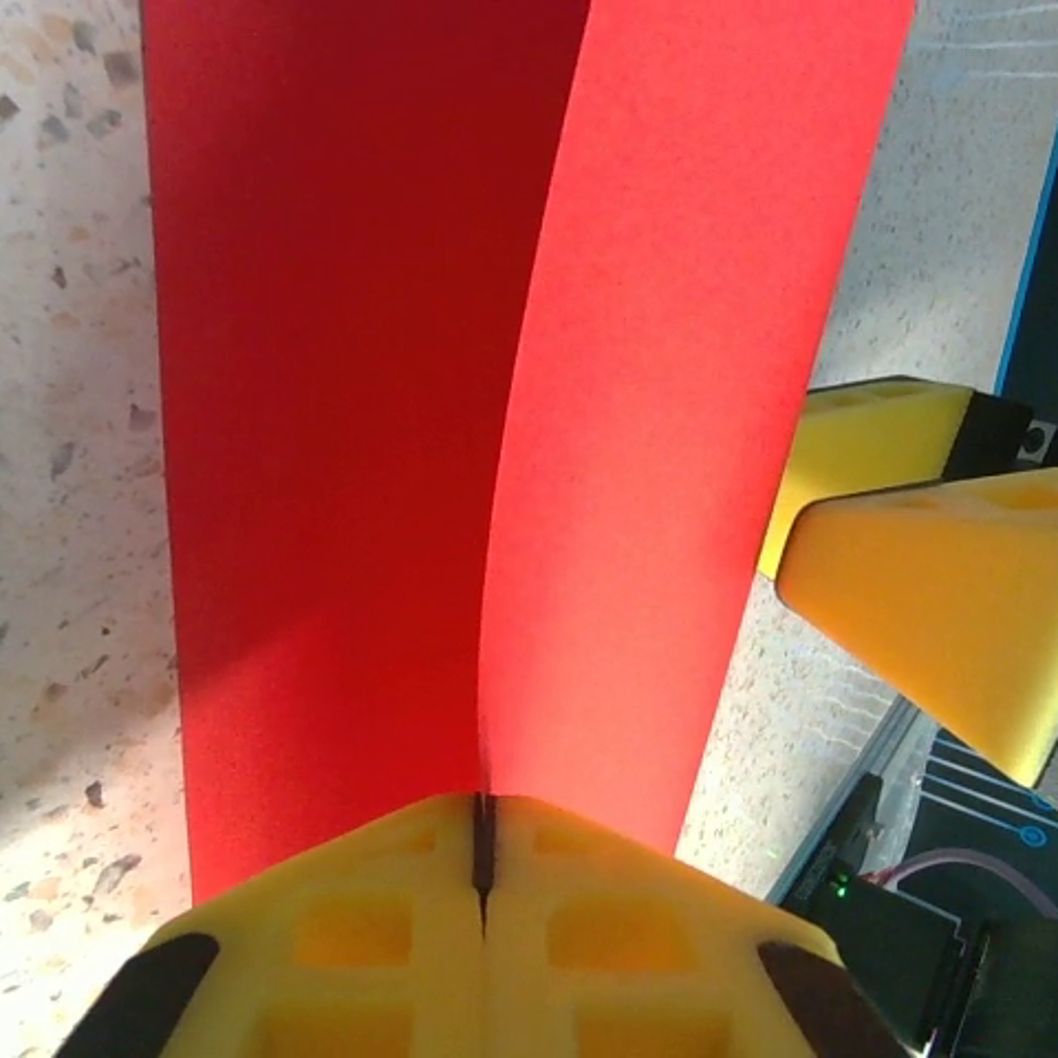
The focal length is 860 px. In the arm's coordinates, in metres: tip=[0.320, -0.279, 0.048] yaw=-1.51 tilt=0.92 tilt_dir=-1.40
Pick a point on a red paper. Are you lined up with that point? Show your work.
Red paper: at (353, 153)
Spot straight below the gripper: (396, 793)
Offset right in the image: about -0.001 m
Offset up in the image: about 0.069 m
Image right, in the arm's axes = (cos(yaw), sin(yaw)) = (cos(-1.51), sin(-1.51)) = (0.061, -0.998)
Image up, in the arm's axes = (-sin(yaw), cos(yaw)) = (0.998, 0.061)
Move = offset right * image right + offset up * image up = -0.001 * (0.061, -0.998) + 0.069 * (0.998, 0.061) = (0.069, 0.005) m
Target = tip + move = (0.320, -0.279) + (0.069, 0.005) = (0.389, -0.274) m
Length of the move = sqrt(0.069^2 + 0.005^2) = 0.069 m
Lined up (within 0.02 m)? 0.069 >= 0.02, so no
